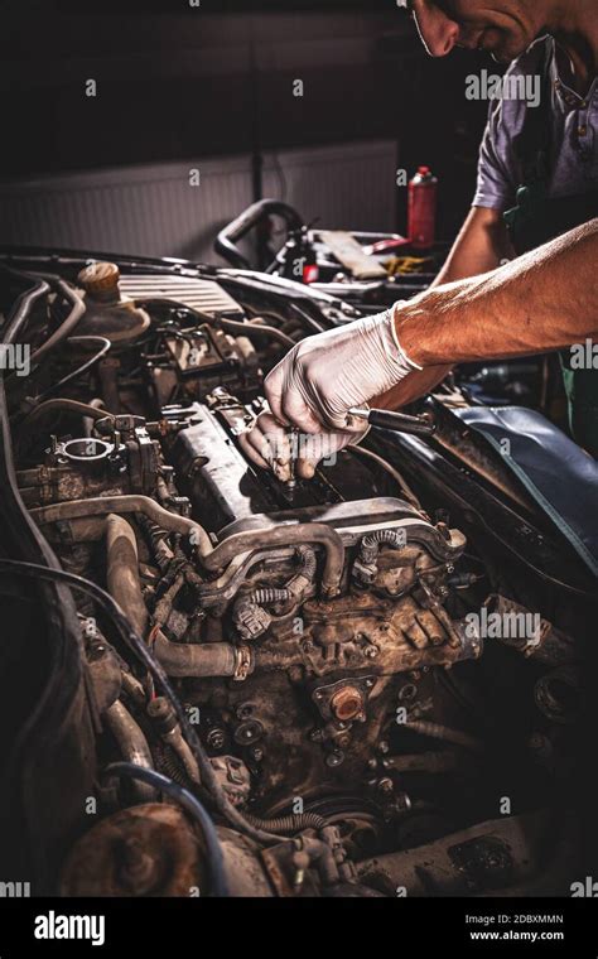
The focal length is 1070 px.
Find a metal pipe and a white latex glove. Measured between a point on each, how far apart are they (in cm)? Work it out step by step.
Metal pipe: at (202, 536), depth ≈ 111.3 cm
White latex glove: at (326, 394), depth ≈ 116.3 cm
Difference across the image ≈ 20.0 cm
Depth difference = 116.3 − 111.3 = 5.0 cm
Total distance = √(difference across the image² + depth difference²) = √(20.0² + 5.0²) = 20.6 cm
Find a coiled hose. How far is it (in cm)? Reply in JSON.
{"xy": [288, 822], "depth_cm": 109.9}
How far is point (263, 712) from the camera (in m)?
1.160
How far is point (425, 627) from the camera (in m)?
1.155
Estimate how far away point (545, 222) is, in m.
1.390
